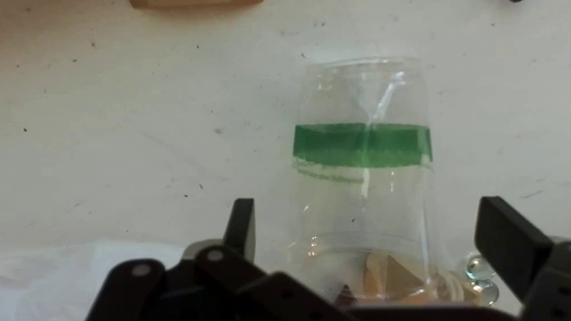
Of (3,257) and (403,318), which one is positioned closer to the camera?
(403,318)

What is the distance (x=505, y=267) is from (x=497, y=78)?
0.13 metres

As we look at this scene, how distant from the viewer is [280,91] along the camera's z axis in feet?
0.73

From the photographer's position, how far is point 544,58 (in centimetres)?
22.2

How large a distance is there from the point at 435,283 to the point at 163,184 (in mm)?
171

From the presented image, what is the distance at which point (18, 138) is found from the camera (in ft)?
0.75

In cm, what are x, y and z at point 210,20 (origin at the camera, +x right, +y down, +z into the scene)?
(-3.8, -7.1, 21.0)

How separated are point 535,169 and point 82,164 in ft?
0.86

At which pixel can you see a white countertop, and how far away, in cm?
[95,131], 22.9 cm

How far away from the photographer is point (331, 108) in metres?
0.23

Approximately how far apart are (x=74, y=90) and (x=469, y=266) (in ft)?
0.83

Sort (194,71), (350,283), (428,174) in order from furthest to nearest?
(350,283)
(428,174)
(194,71)

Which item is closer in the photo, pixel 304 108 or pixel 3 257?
pixel 304 108

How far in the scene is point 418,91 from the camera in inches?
8.85

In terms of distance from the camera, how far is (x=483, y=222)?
0.15m

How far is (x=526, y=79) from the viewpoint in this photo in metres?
0.23

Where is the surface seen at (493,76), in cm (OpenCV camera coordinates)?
(11.3, -4.6, 22.4)

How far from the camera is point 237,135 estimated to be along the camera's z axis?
23.1 cm

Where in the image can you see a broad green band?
(363, 146)
